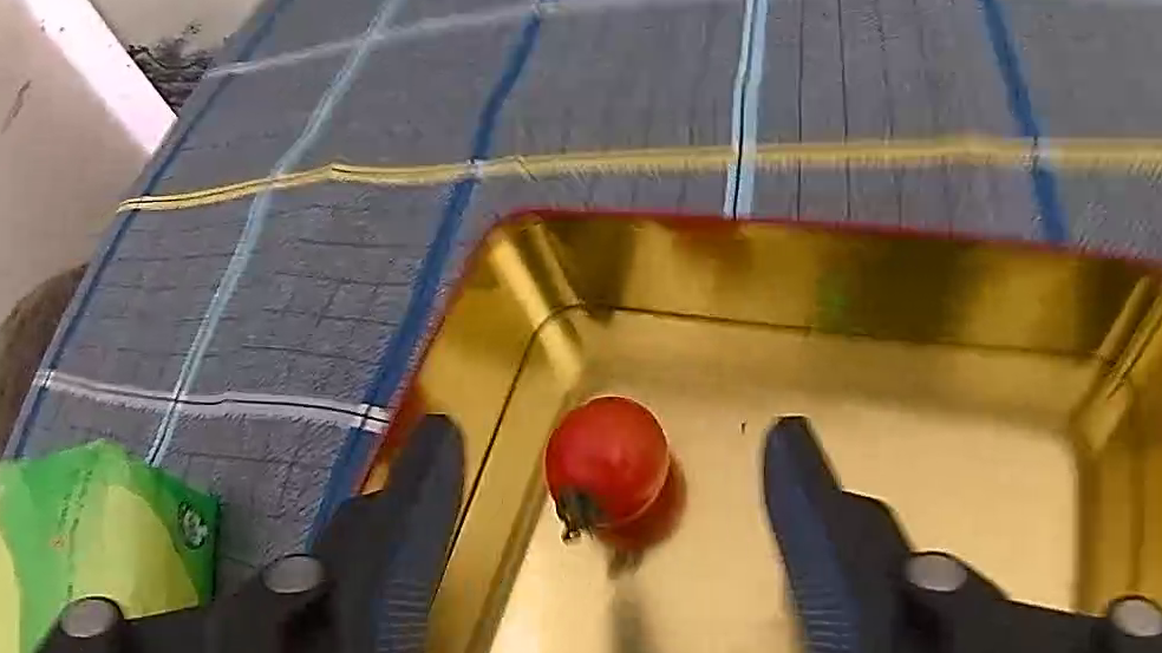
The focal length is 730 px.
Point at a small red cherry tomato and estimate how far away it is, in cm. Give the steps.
Location: (607, 463)
Opposite edges: (586, 401), (628, 527)
Span in the image = sqrt((628 - 586)**2 + (527 - 401)**2) = 133 px
Actual span ~ 3.2 cm
Distance = focal length * actual span / span in the image = 730 * 3.2 / 133 = 17.6 cm
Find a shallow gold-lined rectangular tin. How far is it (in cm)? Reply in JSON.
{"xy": [865, 274], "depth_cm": 16.8}
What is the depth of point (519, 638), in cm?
16.6
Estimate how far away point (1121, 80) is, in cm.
22.5
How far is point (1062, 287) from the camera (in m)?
0.147
